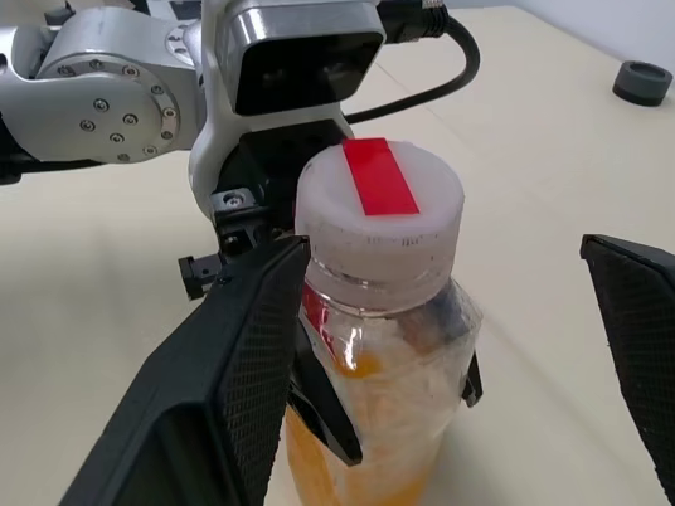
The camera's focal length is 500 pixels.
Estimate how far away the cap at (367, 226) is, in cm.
12.9
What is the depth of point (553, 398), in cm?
26.2
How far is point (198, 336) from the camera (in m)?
0.07
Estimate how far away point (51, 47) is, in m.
0.19
